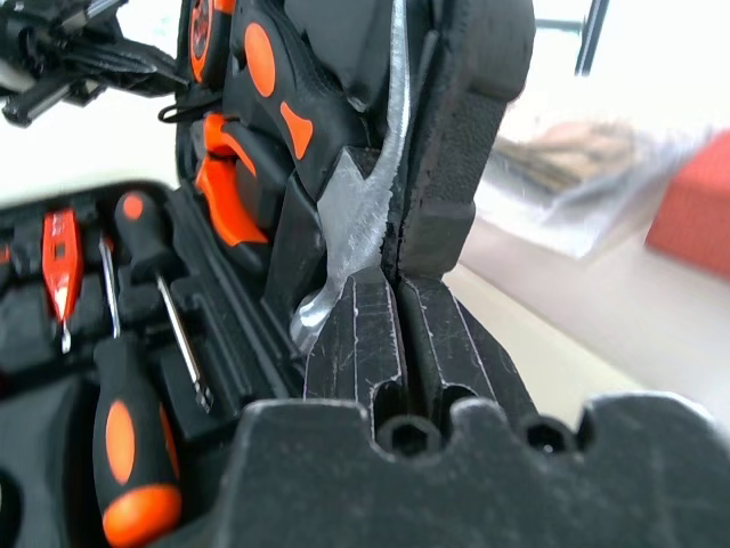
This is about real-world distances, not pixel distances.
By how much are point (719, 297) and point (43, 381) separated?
330mm

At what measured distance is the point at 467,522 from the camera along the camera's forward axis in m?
0.042

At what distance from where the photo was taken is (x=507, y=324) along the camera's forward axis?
0.224m

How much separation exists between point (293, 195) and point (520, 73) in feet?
0.245

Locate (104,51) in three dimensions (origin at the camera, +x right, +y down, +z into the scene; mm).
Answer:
(-151, -132, 264)

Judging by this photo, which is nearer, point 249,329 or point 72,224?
point 249,329

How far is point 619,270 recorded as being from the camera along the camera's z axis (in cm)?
26.1

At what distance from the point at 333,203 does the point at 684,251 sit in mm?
222

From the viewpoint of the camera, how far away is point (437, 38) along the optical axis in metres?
0.092

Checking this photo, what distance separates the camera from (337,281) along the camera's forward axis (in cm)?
12.4

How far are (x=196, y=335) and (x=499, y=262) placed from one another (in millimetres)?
174

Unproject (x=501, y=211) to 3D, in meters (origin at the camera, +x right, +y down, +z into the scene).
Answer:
(0.100, -0.044, 0.317)

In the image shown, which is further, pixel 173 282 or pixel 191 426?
pixel 173 282

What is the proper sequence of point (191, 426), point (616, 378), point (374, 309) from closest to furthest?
1. point (374, 309)
2. point (191, 426)
3. point (616, 378)

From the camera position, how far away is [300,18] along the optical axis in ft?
0.465

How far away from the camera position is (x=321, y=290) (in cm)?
14.2

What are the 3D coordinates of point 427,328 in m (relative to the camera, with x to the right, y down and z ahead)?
(0.011, 0.009, 0.072)

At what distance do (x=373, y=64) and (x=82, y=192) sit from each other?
0.852 feet

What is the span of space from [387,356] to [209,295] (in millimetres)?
165

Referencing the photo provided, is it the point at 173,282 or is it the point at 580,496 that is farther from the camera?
the point at 173,282

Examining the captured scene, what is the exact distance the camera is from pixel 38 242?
9.93 inches

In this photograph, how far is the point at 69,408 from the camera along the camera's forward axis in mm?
167

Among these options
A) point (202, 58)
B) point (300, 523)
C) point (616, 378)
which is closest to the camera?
point (300, 523)
